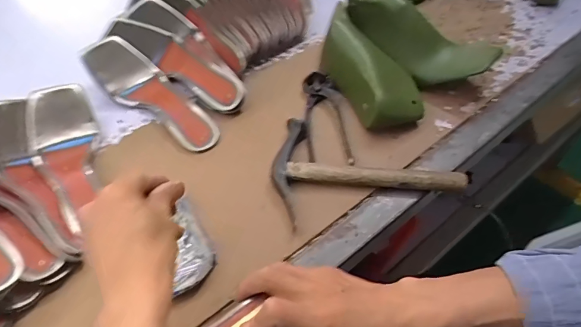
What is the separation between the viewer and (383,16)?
60.8cm

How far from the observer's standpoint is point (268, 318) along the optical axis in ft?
1.020

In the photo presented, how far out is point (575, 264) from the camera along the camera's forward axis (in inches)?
13.55

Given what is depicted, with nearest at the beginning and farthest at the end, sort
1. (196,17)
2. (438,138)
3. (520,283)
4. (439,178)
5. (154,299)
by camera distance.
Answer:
(154,299), (520,283), (439,178), (438,138), (196,17)

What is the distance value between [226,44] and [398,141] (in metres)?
0.296

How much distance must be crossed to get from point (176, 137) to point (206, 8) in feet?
0.805

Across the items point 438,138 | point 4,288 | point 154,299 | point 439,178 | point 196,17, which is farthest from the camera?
point 196,17

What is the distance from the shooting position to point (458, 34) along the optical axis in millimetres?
643

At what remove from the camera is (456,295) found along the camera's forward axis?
1.122ft

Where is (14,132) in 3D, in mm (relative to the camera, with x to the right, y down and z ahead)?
(-349, -39, 528)

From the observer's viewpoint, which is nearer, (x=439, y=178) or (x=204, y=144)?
(x=439, y=178)

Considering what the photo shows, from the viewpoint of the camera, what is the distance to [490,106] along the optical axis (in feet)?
1.835

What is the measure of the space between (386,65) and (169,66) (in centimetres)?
32.3

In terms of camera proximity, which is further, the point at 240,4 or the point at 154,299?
the point at 240,4

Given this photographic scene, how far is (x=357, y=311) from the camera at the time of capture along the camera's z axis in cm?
32.9

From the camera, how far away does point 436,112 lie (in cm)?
55.8

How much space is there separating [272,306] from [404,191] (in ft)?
0.770

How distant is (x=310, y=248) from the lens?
453 millimetres

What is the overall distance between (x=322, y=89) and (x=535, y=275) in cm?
34.8

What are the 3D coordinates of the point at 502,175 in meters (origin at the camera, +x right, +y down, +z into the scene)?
(0.439, 0.024, 0.864)

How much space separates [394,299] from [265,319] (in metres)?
0.108

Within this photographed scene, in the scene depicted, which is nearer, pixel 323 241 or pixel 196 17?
pixel 323 241

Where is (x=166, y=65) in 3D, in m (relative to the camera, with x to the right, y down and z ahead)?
(-0.188, -0.148, 0.632)
